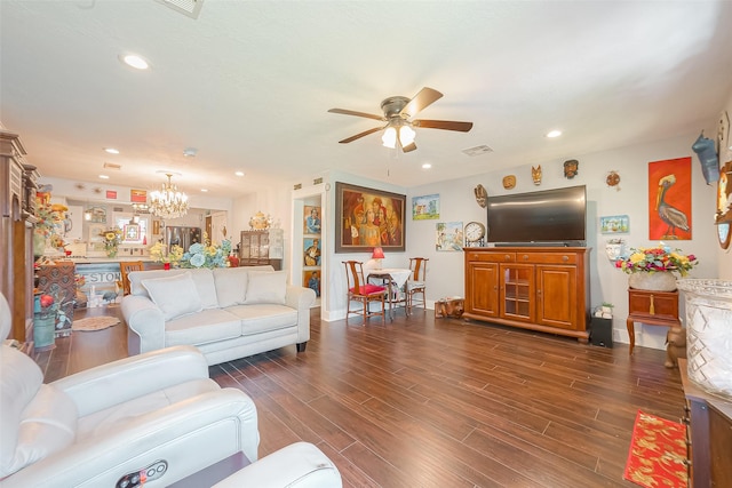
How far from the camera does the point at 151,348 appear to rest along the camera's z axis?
2.41 meters

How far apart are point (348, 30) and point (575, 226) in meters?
3.71

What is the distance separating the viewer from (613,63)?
6.57 ft

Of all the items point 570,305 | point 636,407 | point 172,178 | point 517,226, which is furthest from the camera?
point 172,178

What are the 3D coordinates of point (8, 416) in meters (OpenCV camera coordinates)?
(-0.97, 0.47, 0.77)

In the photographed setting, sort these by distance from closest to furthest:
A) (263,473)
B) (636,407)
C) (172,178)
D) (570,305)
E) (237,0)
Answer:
(263,473) → (237,0) → (636,407) → (570,305) → (172,178)

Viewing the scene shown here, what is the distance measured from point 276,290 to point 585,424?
121 inches

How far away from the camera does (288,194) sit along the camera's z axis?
602 cm

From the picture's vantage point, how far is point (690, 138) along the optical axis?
326 centimetres

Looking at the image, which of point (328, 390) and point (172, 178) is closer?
point (328, 390)

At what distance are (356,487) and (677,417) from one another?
2309 mm

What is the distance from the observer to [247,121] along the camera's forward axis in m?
3.00

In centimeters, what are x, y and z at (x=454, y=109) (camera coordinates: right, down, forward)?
(83, -126, 267)

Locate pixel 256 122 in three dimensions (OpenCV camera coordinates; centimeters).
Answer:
(-116, -129, 302)

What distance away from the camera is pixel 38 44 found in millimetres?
1856

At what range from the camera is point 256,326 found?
2943mm

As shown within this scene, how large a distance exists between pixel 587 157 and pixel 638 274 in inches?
67.8

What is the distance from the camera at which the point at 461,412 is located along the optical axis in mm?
2109

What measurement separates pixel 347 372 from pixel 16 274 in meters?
3.65

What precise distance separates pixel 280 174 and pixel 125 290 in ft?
11.8

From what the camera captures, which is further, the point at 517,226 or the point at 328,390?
the point at 517,226

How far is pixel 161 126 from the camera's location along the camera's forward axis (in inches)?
123

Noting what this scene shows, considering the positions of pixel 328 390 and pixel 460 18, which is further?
pixel 328 390
